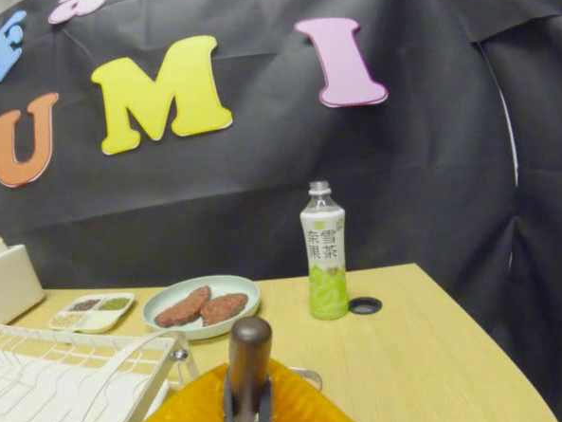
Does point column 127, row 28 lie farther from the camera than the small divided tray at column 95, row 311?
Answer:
Yes
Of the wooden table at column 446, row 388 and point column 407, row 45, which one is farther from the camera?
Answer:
Point column 407, row 45
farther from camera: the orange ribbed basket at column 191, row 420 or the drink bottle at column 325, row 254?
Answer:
The drink bottle
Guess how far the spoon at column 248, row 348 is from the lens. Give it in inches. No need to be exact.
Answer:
~4 inches
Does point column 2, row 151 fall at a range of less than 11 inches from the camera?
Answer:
No
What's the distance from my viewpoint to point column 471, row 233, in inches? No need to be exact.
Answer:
~26 inches
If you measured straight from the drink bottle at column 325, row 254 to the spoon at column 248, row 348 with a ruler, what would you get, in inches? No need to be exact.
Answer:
~12 inches
